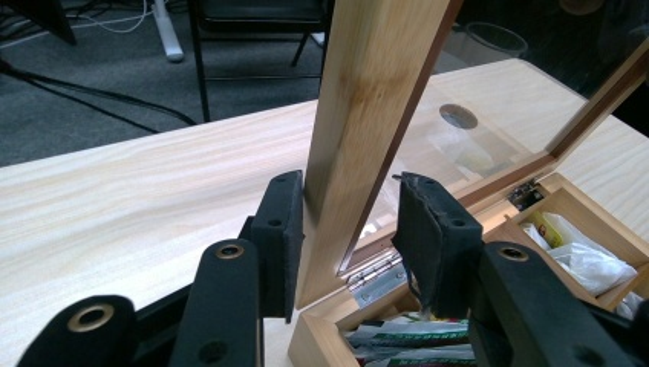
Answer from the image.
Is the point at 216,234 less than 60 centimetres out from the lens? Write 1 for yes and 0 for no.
1
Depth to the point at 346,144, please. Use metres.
That's 0.080 metres.
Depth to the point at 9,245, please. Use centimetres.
Around 22.6 centimetres.
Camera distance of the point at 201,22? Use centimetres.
Estimated at 95.5 centimetres.
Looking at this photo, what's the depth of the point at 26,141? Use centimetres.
104.3 centimetres or so.
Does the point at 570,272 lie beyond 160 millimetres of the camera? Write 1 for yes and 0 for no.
1
